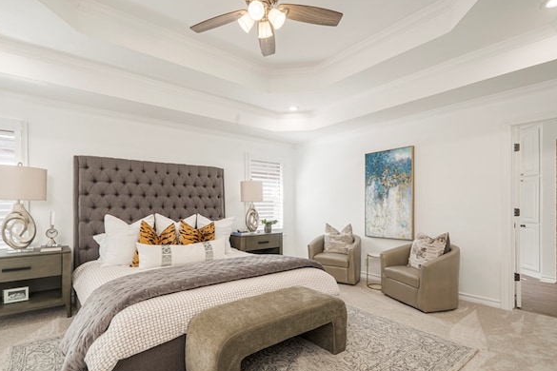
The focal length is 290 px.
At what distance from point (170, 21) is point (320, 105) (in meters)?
2.28

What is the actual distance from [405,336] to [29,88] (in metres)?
4.39

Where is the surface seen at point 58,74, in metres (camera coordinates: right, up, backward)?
(-2.20, 1.11, -2.80)

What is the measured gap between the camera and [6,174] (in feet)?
8.52

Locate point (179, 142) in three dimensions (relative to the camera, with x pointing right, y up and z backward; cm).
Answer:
(-145, 63, -413)

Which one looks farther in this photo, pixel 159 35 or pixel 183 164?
pixel 183 164

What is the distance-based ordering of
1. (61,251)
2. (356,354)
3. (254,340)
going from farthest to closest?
1. (61,251)
2. (356,354)
3. (254,340)

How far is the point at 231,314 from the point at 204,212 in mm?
2393

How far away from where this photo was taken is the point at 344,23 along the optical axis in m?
2.76

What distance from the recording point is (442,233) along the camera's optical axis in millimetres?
3707

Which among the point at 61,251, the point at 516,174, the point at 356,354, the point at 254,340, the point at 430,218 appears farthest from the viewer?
the point at 430,218

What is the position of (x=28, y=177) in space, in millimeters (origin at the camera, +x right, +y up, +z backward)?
(-2447, 78, -2706)

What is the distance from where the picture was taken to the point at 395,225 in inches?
162

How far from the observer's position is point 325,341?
89.2 inches

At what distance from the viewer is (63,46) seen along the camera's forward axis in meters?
2.52

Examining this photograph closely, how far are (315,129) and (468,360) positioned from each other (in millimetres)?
3389

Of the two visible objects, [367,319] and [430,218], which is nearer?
[367,319]

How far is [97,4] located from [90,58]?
57cm

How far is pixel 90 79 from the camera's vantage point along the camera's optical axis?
2.97m

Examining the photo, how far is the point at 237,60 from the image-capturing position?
3330 millimetres

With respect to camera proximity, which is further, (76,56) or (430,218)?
(430,218)

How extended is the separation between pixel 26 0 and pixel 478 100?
14.3 ft

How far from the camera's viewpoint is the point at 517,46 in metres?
2.76
